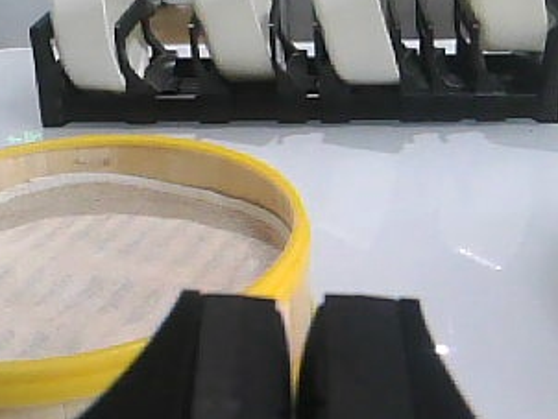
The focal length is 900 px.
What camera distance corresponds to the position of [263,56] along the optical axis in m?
0.693

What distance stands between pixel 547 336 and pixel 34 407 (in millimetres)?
246

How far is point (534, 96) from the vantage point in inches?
26.86

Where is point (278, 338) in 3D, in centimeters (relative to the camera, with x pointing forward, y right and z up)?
(10.4, 0.0, -1.5)

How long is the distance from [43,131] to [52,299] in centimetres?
29.5

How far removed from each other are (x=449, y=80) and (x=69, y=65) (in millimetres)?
300

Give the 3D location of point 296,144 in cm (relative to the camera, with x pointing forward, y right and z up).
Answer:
(66.8, 1.3, 4.8)

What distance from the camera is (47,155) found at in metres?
0.518

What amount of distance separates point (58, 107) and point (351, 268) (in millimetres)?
314

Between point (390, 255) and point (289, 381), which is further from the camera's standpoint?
point (390, 255)

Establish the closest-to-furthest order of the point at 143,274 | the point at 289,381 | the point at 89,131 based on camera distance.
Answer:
the point at 289,381, the point at 143,274, the point at 89,131

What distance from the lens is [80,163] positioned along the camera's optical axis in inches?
20.64

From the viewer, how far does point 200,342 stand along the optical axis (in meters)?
0.101

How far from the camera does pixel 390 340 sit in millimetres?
104

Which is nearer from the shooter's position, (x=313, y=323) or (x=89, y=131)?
(x=313, y=323)

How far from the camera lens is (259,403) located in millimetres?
92

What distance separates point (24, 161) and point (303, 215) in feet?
0.595

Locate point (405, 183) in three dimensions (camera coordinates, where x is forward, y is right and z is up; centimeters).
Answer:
(60.1, 8.4, 1.7)

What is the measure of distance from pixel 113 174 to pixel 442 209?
8.01 inches

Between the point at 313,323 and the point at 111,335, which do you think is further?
the point at 111,335

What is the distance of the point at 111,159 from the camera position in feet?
1.720

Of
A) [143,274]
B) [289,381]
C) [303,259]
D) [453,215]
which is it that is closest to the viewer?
[289,381]

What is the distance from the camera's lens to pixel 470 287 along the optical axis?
484 mm
